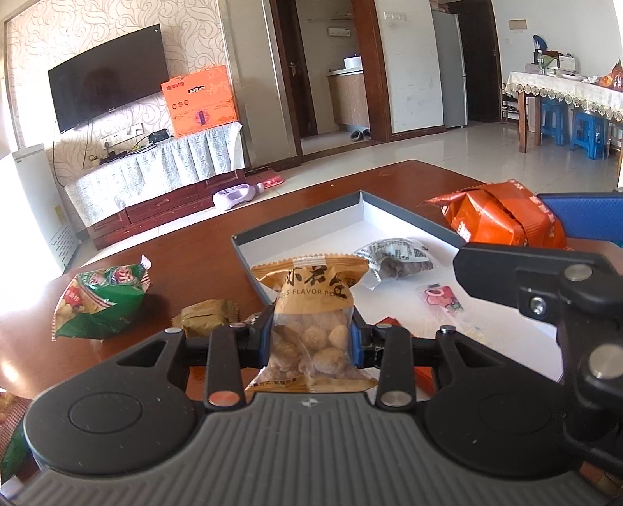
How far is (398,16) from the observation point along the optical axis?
2.111m

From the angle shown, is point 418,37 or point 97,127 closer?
point 97,127

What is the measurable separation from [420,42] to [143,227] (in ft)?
10.058

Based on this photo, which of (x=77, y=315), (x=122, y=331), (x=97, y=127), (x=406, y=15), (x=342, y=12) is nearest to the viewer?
(x=77, y=315)

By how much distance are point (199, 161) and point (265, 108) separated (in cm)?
76.0

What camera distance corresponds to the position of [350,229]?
0.358 meters

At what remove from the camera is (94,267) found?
39.0cm

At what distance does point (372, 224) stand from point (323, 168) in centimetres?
191.4

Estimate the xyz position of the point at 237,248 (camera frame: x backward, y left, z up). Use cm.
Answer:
(-29.5, 7.6, -0.5)

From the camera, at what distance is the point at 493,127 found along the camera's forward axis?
3.055m

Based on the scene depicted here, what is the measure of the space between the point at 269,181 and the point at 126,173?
38.29 inches

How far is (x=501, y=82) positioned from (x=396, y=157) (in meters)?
2.894

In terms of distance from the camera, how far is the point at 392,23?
6.994 ft

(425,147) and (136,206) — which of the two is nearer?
(136,206)

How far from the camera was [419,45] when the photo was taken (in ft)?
7.672

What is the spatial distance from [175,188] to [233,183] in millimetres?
382

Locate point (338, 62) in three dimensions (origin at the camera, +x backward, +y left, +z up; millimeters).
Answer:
(-3282, -367, 2380)

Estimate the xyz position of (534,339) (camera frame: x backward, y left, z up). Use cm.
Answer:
(-16.8, -17.5, -7.6)

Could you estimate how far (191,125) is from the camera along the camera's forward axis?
1589 millimetres

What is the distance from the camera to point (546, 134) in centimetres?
256.4

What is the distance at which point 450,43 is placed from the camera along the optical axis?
97.90 inches

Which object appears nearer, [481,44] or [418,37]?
[418,37]

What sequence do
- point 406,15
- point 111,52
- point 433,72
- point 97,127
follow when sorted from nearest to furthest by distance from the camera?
point 111,52, point 97,127, point 406,15, point 433,72
